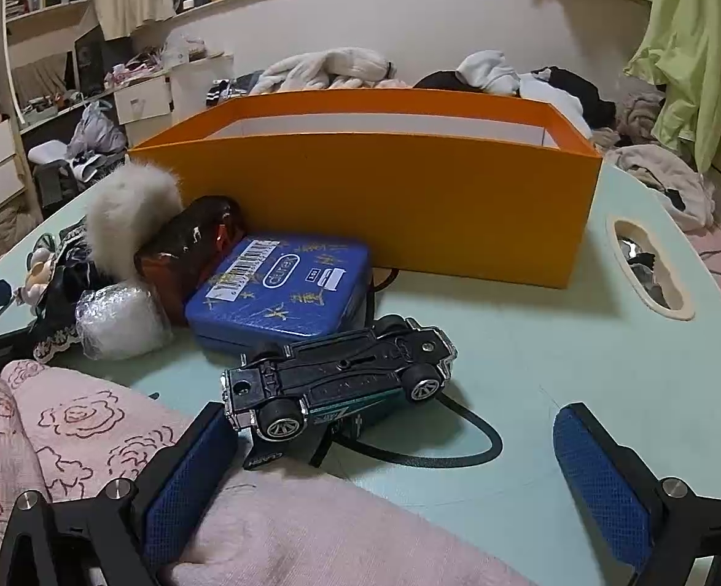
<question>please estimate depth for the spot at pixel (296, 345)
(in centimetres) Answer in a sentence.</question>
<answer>The spot at pixel (296, 345) appears at a camera distance of 11.6 centimetres.</answer>
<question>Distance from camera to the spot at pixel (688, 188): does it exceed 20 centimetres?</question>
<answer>Yes.</answer>
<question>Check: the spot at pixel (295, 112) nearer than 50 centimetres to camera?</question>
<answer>Yes.</answer>
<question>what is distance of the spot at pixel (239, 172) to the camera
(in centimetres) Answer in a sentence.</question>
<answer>Relative to the camera, the spot at pixel (239, 172) sits at a depth of 16.5 centimetres.</answer>
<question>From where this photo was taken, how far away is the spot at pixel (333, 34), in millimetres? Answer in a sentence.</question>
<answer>The distance between the lens and the spot at pixel (333, 34) is 1211 millimetres.</answer>
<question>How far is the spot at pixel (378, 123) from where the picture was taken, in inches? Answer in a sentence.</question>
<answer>Looking through the camera, the spot at pixel (378, 123) is about 10.1 inches away.</answer>
